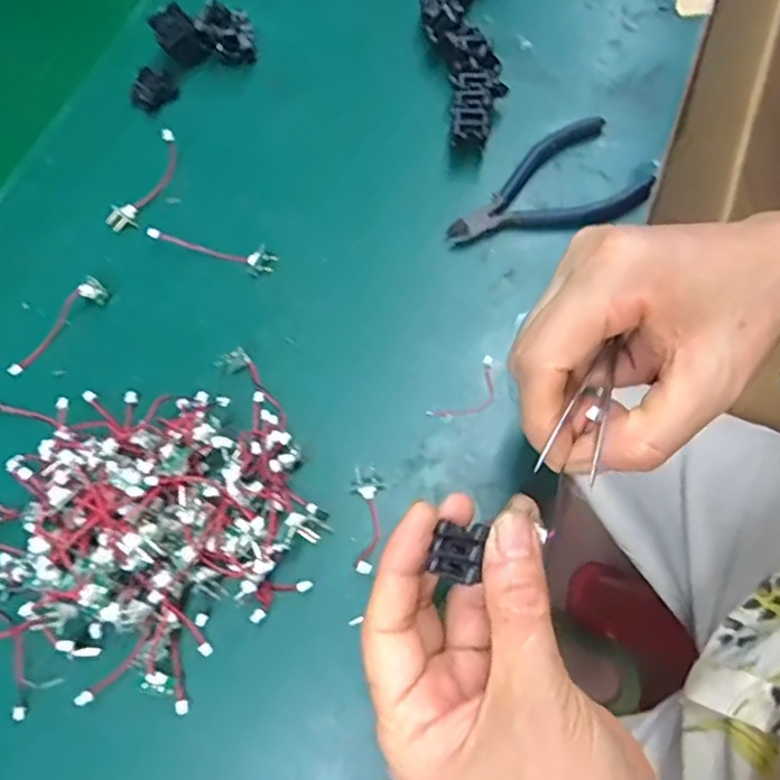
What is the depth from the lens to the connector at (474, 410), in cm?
32.5
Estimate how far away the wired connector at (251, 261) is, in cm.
35.0
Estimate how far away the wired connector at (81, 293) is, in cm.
33.4
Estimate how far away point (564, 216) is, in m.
0.364
